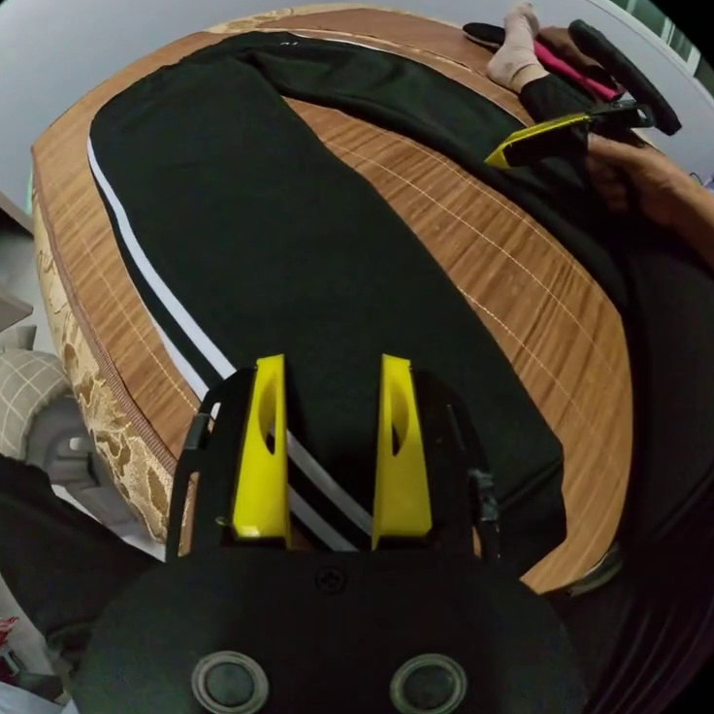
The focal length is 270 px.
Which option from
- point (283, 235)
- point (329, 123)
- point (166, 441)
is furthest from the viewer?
point (329, 123)

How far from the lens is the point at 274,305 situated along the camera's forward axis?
211 millimetres

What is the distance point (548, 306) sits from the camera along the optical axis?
24.5 cm

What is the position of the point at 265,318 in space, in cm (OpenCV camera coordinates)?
(-7.2, -3.1, 20.7)

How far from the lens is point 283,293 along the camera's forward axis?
0.215 m

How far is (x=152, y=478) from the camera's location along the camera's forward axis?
0.581 ft

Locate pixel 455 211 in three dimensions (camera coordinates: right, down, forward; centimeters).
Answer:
(11.0, -15.8, 26.8)

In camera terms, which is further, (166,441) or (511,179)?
(511,179)

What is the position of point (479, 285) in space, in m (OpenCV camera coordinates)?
(0.117, -0.068, 0.243)

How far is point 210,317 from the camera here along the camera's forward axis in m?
0.205

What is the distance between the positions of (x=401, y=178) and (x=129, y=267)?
0.315 meters

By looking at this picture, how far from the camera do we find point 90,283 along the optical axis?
0.213 meters

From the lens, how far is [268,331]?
0.204m

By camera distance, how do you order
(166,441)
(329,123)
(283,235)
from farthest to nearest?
(329,123) → (283,235) → (166,441)

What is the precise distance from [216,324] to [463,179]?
0.322 meters

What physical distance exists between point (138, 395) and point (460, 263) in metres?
0.321

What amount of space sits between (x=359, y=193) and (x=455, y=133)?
0.199 meters

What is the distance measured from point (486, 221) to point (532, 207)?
3.24 inches

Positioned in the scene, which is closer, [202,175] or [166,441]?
[166,441]

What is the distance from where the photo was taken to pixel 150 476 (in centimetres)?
17.7

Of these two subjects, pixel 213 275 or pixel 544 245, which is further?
pixel 544 245

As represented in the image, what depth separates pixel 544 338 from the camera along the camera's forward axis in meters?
0.235

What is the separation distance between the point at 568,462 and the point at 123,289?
477 millimetres
